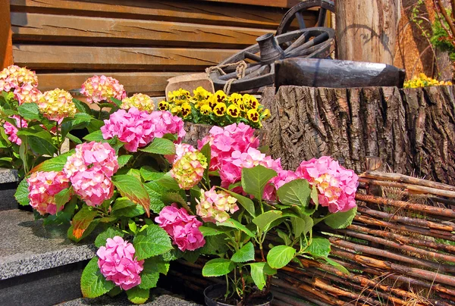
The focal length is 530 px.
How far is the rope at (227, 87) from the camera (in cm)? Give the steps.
Opposite edges: (247, 64), (223, 90)
Actual size ≈ 30.8 cm
Apparent size = √((247 − 223)² + (90 − 64)²) = 35 px
Depth = focal length × actual size / apparent size = 530 × 30.8 / 35 = 466.4 cm
